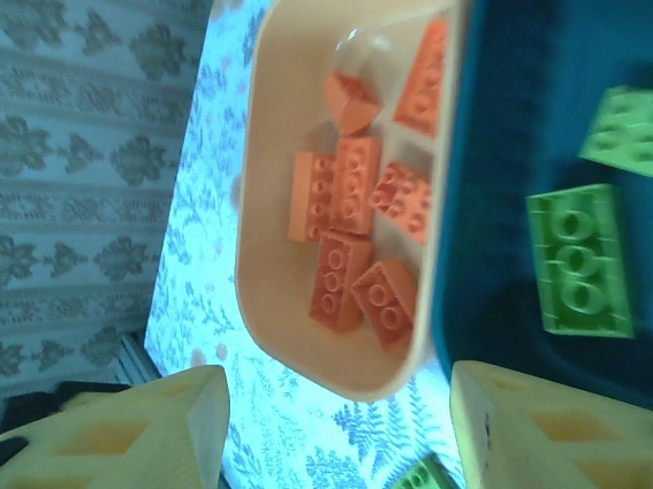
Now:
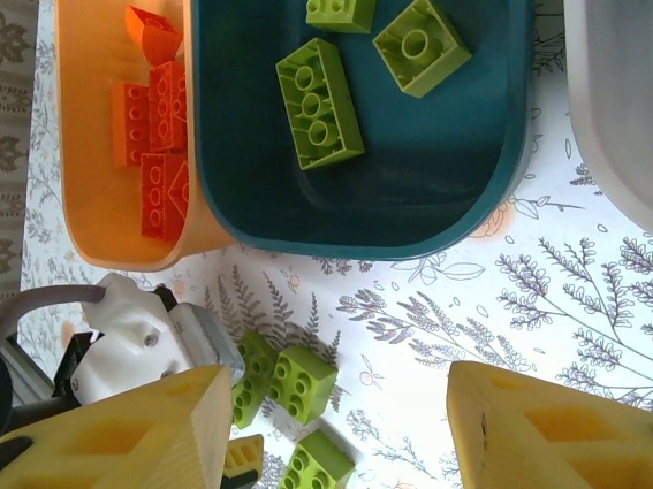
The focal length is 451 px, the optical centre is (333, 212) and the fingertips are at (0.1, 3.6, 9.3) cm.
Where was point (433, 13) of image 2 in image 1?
out of view
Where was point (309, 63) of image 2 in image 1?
[580, 209]
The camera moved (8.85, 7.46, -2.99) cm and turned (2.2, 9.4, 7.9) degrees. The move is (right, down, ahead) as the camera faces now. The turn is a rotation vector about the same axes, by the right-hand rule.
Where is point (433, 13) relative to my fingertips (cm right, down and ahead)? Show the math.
In image 1: out of view, so can't triangulate
Estimated depth ≈ 19.6 cm
Right of the camera = (x - centre x) * depth / focal length = (433 - 333) * 19.6 / 451 = 4.3 cm
Down from the camera = (y - centre y) * depth / focal length = (13 - 212) * 19.6 / 451 = -8.6 cm
From the fingertips = (right, down, depth) - fingertips = (4.3, -8.6, 19.6) - (0.1, 3.6, 9.3) = (4.2, -12.2, 10.3) cm
Between the fingers? no
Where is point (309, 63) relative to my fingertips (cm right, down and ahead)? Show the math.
In image 1: (580, 209)
Lens distortion: small
Corrected for the turn = (580, 209) rotated by (-2.2, -9.4, -7.9) degrees = (490, 199)
Parallax in x = 490 - 309 = 181 px
Pixels from centre = 490 - 333 = 157 px
Depth = (focal length * move right - pixels from centre * move ahead) / parallax = (451 * 8.85 - 157 * (-2.99)) / 181 = (3991.35 - (-469.43)) / 181 = 4460.78 / 181 = 24.6 cm
Right of the camera = (x - centre x) * depth / focal length = (309 - 333) * 24.6 / 451 = -1.3 cm
Down from the camera = (y - centre y) * depth / focal length = (63 - 212) * 24.6 / 451 = -8.1 cm
From the fingertips = (right, down, depth) - fingertips = (-1.3, -8.1, 24.6) - (0.1, 3.6, 9.3) = (-1.4, -11.7, 15.3) cm
Between the fingers? no
